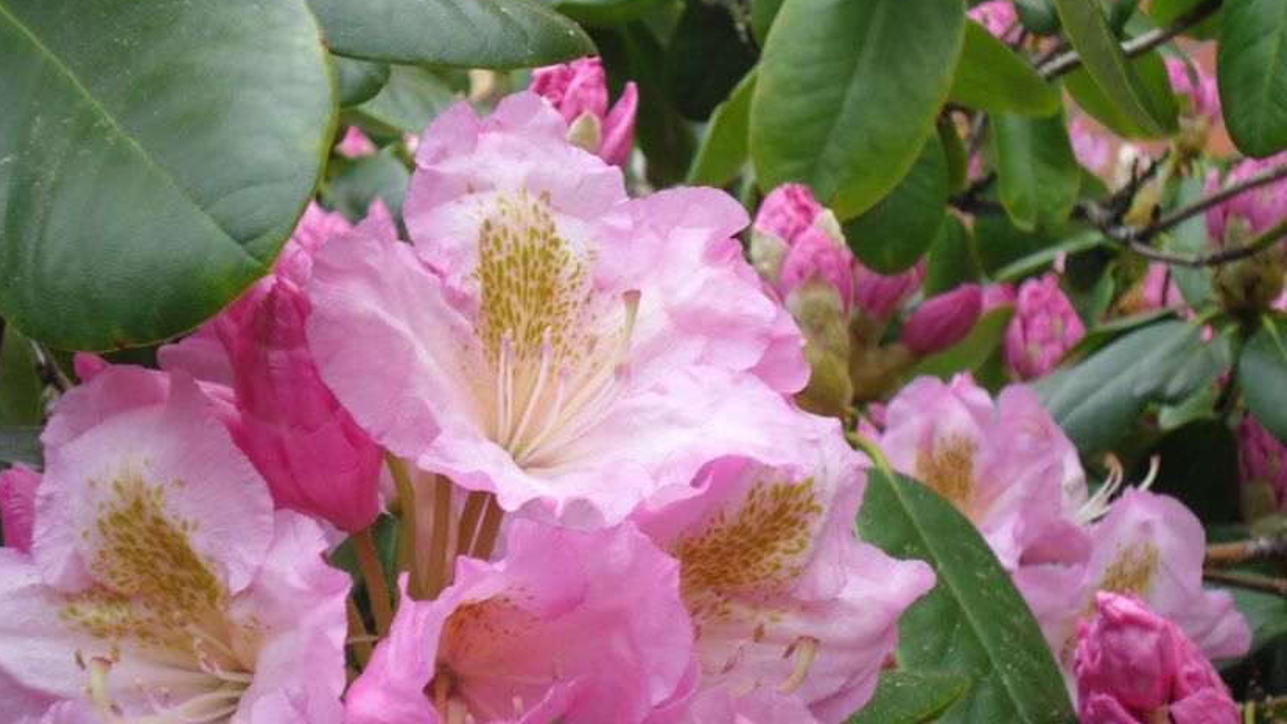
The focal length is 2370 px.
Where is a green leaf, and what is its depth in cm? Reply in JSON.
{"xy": [89, 119], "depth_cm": 28.5}
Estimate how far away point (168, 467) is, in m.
0.310
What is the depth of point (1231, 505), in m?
0.580
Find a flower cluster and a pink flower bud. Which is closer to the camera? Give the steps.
Flower cluster: pixel (1041, 537), depth ≈ 46.2 cm
Pink flower bud: pixel (299, 394), depth ≈ 30.5 cm
Comparison: 30.5 < 46.2
Closer: pink flower bud
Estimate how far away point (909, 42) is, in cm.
45.6
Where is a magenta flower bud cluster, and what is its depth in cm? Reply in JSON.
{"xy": [1155, 713], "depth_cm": 38.0}
